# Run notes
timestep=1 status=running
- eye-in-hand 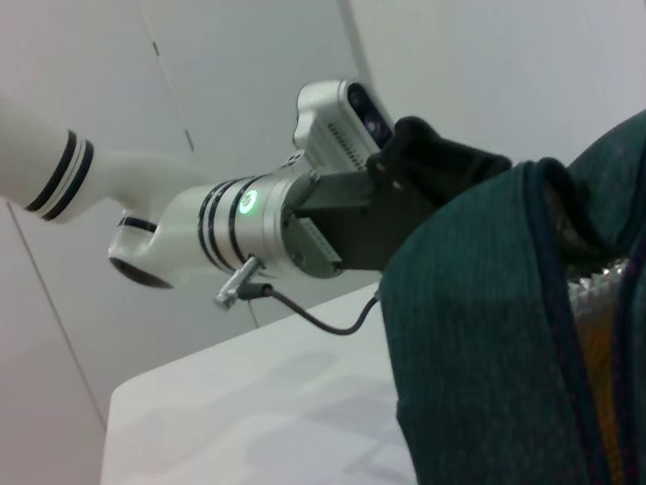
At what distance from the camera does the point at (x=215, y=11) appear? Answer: Around 1356 millimeters
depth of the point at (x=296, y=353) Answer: Around 685 millimeters
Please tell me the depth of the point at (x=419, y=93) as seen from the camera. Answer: Around 1172 millimeters
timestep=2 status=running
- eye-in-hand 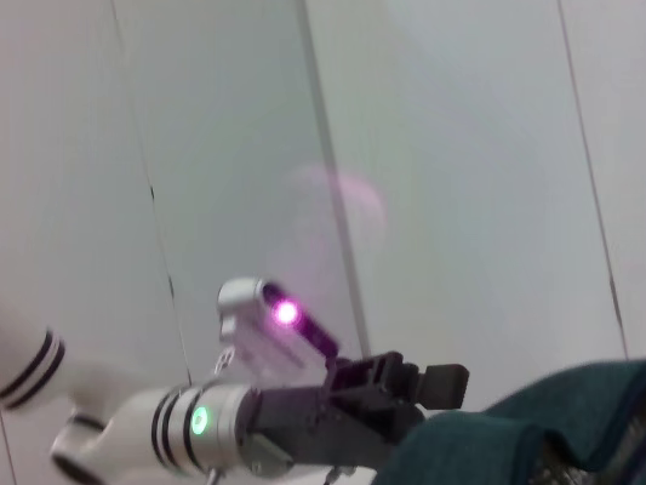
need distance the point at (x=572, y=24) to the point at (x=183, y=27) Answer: Around 919 millimeters
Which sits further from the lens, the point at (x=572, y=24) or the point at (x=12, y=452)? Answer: The point at (x=12, y=452)
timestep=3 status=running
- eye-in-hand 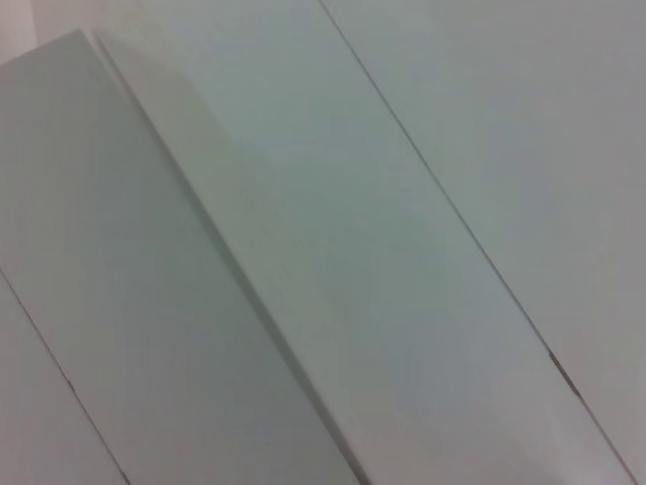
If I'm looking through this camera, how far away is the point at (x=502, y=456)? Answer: Around 804 millimeters
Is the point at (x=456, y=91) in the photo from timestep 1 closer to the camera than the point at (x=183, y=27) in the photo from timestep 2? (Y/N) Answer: Y
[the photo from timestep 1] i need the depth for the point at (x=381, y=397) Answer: Around 551 millimeters
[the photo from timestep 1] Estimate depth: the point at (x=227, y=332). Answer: Around 1482 millimeters
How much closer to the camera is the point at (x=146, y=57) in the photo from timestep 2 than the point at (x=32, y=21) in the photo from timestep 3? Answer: 303 millimeters
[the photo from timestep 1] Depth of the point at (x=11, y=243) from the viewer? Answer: Around 1410 millimeters
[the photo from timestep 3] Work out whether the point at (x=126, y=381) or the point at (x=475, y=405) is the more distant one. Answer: The point at (x=126, y=381)
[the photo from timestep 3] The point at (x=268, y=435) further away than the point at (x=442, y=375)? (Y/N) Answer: Y
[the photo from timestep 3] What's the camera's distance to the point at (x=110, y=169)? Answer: Around 1390 millimeters
